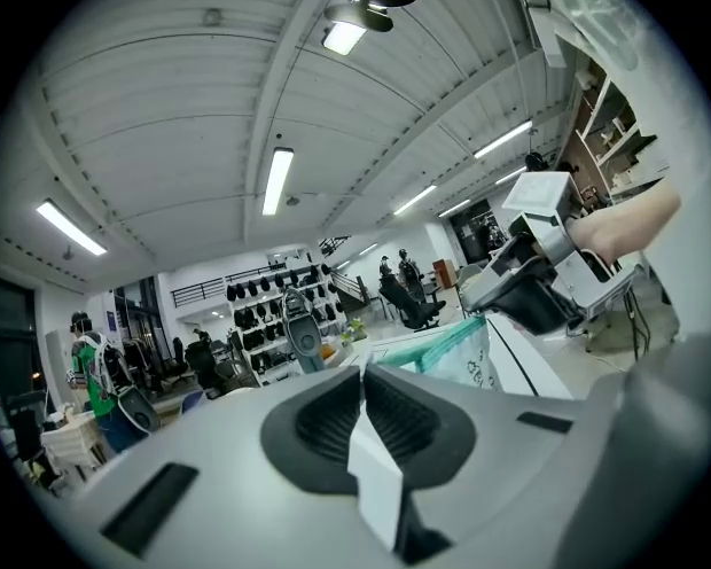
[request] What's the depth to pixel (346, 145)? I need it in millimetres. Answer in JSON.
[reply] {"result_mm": 1959}
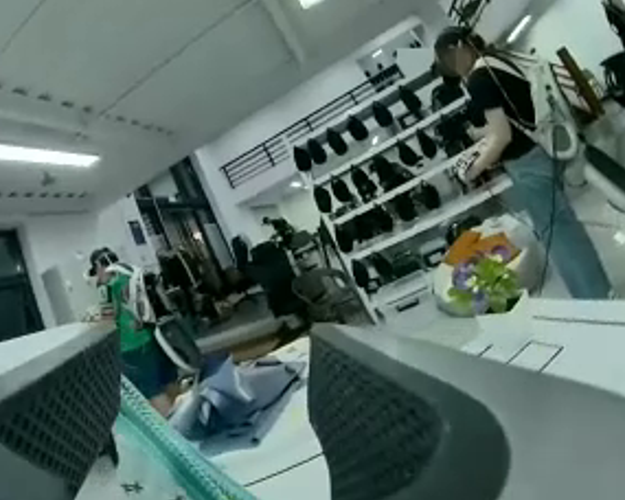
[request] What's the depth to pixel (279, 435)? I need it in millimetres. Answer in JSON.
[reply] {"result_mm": 846}
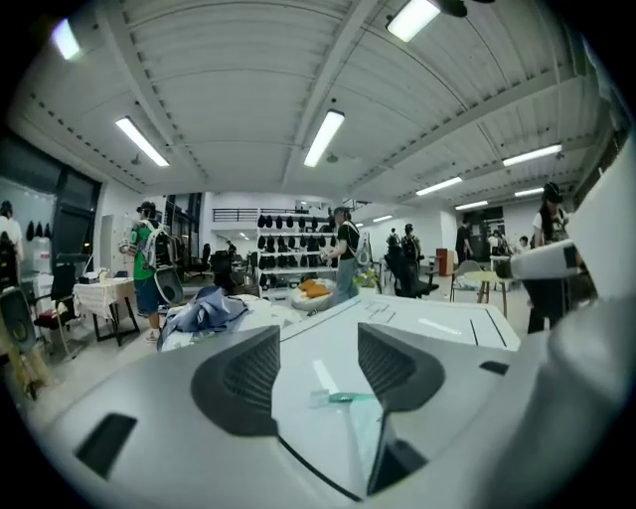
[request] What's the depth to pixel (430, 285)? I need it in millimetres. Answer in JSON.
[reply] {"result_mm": 1780}
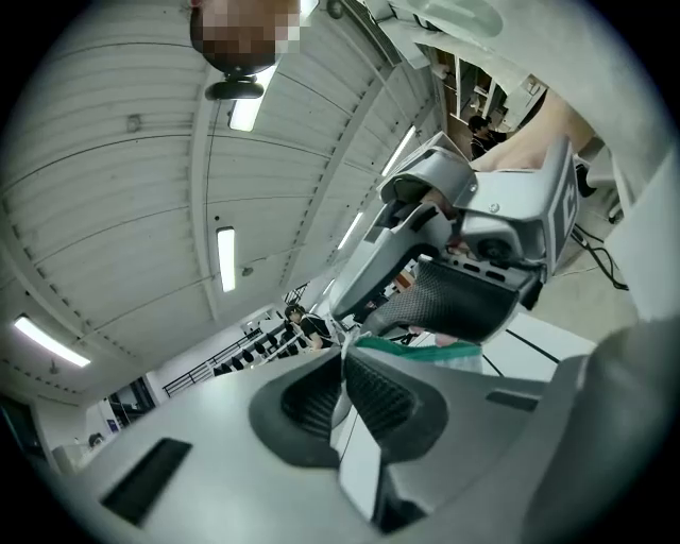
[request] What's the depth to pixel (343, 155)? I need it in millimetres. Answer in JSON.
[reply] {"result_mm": 2199}
